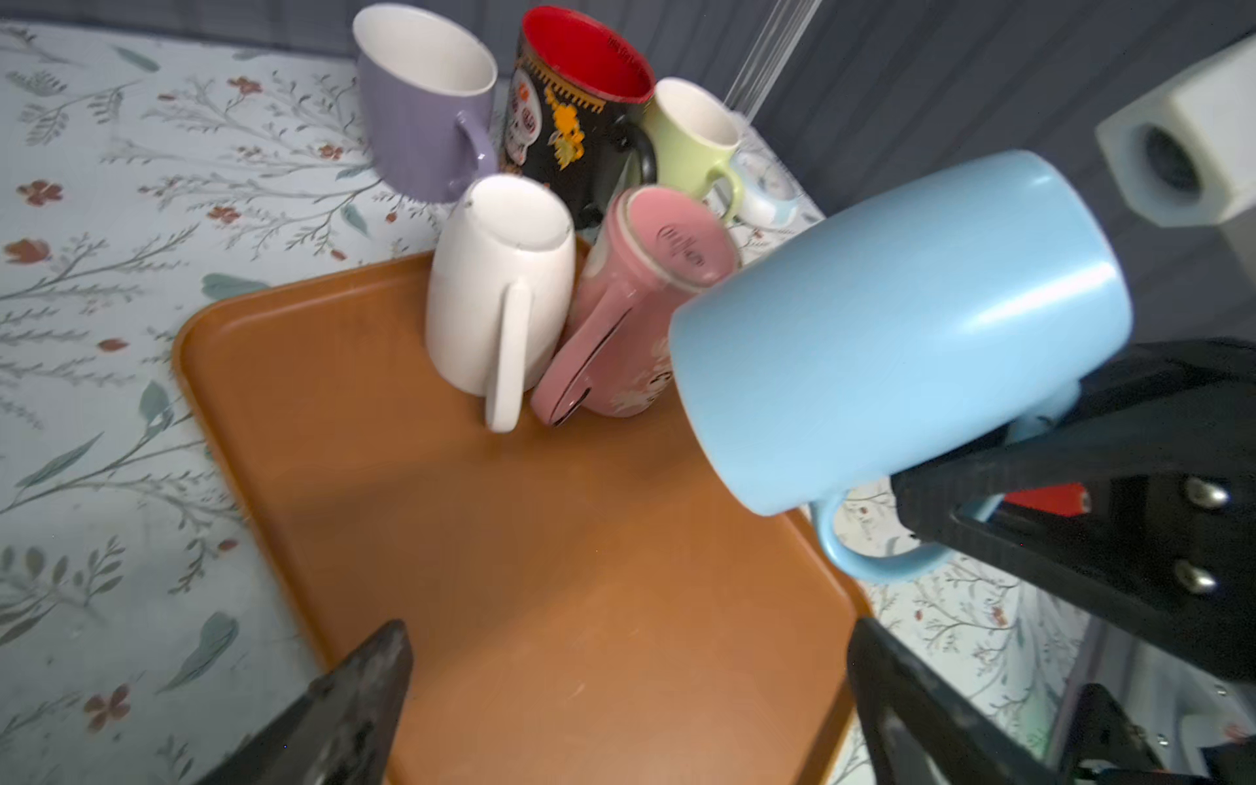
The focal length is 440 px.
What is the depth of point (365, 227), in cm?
30.7
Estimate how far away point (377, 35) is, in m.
0.290
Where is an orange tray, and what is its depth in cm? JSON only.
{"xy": [630, 623], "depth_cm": 24.5}
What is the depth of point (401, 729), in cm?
18.7
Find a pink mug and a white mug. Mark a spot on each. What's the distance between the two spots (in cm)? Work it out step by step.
Pink mug: at (664, 252), depth ≈ 23.5 cm
White mug: at (504, 265), depth ≈ 21.0 cm
Difference across the image ≈ 8.0 cm
Depth difference = 23.5 - 21.0 = 2.5 cm
Total distance = √(difference across the image² + depth difference²) = √(8.0² + 2.5²) = 8.4 cm
